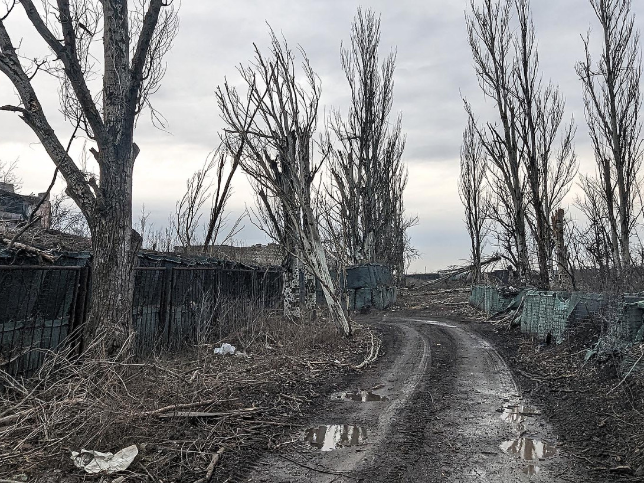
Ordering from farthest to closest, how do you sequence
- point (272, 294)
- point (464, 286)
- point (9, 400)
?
point (464, 286) → point (272, 294) → point (9, 400)

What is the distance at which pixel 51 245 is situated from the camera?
21.8ft

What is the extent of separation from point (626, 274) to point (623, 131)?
9046mm

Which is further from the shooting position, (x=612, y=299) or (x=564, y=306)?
(x=564, y=306)

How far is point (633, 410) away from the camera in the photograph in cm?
468

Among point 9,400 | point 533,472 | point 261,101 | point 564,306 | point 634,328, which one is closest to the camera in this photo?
point 533,472

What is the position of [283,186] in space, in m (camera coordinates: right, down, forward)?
(-0.88, -1.26, 10.68)

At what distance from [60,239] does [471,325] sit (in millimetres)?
11256

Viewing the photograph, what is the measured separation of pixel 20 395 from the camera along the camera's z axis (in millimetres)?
4991

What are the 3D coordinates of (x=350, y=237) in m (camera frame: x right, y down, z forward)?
(1.40, -0.18, 22.50)

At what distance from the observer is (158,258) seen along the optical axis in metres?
8.69

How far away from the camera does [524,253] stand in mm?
17282

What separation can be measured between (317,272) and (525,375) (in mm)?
4910

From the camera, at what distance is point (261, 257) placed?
102 ft

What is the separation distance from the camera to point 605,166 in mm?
17276

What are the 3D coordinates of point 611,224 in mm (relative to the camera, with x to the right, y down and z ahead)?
(10699, -620, 17008)

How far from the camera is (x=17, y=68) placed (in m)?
5.34

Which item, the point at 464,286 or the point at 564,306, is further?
the point at 464,286

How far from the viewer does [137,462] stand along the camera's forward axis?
3.73m

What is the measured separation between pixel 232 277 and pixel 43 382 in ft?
19.9

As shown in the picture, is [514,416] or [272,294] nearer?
[514,416]

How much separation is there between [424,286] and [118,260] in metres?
28.2

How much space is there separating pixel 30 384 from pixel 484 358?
23.9 ft
